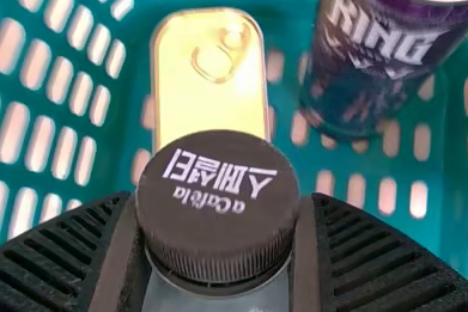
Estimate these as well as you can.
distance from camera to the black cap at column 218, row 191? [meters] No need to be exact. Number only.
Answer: 0.11
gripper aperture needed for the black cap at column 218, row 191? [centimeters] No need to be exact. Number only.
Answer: 4
